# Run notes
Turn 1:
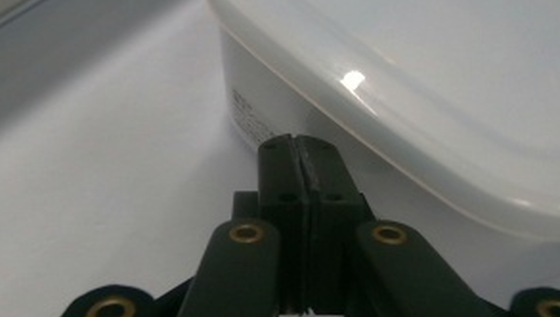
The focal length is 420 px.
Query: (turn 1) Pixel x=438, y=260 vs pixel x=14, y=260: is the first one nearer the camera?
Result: yep
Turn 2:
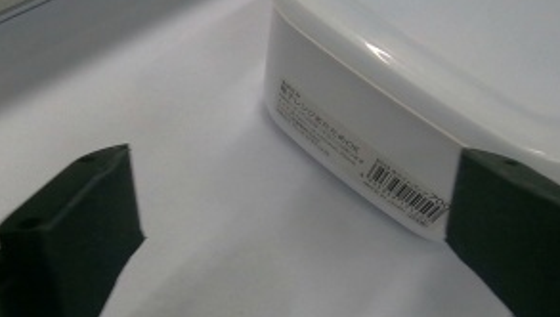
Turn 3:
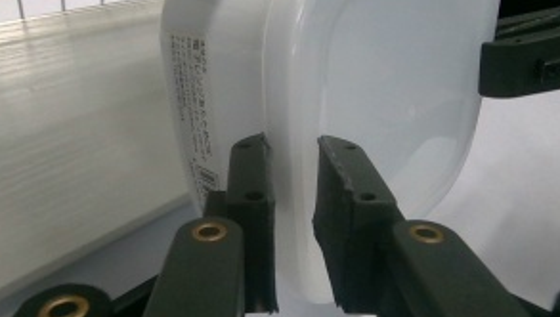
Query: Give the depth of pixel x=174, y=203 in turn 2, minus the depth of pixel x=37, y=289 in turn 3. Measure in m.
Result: -0.024
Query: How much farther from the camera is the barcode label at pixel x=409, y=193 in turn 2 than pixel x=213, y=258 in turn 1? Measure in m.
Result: 0.071
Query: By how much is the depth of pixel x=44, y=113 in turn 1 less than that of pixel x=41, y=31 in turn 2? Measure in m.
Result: 0.030
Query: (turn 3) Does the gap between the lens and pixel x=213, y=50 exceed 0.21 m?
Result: nope
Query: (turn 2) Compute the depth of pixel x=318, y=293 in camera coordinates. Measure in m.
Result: 0.135
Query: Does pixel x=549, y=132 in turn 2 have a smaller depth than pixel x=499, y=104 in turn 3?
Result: yep
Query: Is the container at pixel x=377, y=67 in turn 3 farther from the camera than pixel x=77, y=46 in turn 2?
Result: nope
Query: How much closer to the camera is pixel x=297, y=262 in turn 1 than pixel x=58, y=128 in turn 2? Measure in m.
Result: 0.072
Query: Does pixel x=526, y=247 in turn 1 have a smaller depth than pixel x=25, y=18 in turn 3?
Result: yep
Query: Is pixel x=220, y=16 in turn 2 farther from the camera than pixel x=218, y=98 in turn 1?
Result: yep
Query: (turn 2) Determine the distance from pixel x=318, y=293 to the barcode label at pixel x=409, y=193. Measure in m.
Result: 0.046
